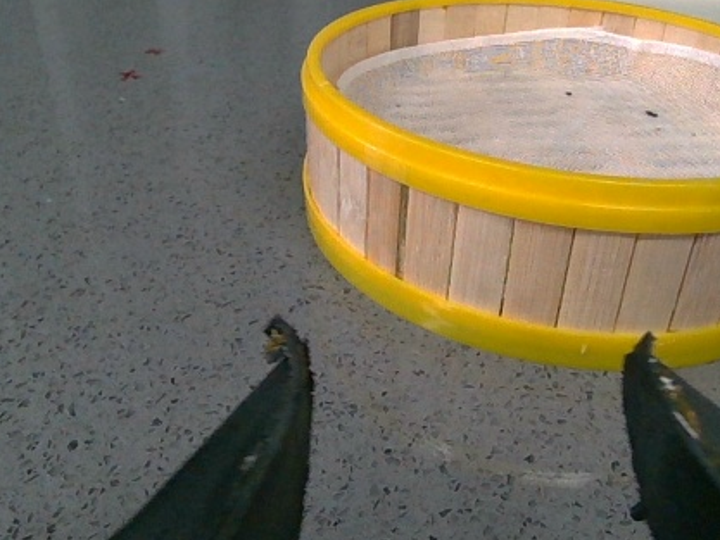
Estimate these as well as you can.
Query: What's the depth of the surface at (145, 514) in this frame?
Result: Close to 7.1 centimetres.
Query: How far does the surface at (416, 532) lie from the point of view of this shot?
Result: 17.1 centimetres or so.
Query: How far does the camera sit from the surface at (209, 147)?
Result: 34.3 centimetres from the camera.
Query: Is it the surface at (206, 219) or the surface at (529, 320) that's closer to the camera?
Result: The surface at (529, 320) sits closer.
Query: I'd like the distance from the camera to the surface at (560, 106).
Result: Approximately 32.4 centimetres.
Query: Along the viewing direction, how far away is the surface at (45, 182)?
Result: Its depth is about 31.0 centimetres.
